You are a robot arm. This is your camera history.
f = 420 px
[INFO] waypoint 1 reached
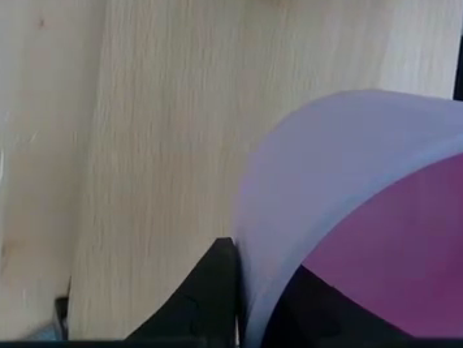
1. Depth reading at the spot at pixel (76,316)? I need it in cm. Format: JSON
{"result_cm": 16}
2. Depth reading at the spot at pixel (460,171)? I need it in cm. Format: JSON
{"result_cm": 13}
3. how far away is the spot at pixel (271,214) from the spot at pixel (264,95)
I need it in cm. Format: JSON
{"result_cm": 11}
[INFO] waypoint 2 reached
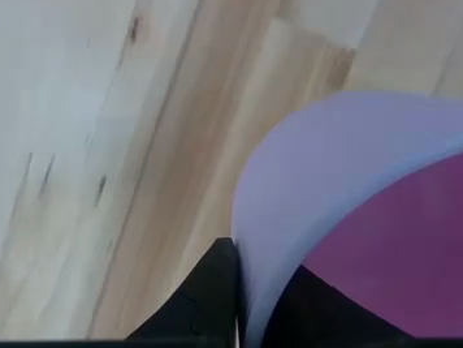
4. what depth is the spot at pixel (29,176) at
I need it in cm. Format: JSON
{"result_cm": 20}
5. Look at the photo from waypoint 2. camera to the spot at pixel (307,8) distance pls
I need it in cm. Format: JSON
{"result_cm": 20}
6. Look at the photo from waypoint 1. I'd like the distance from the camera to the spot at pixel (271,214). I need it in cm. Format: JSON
{"result_cm": 9}
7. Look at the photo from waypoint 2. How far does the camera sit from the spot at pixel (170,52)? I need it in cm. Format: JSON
{"result_cm": 20}
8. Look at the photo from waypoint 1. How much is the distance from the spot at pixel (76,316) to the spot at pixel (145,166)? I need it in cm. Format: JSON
{"result_cm": 6}
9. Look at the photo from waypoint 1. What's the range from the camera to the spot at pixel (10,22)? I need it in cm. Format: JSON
{"result_cm": 18}
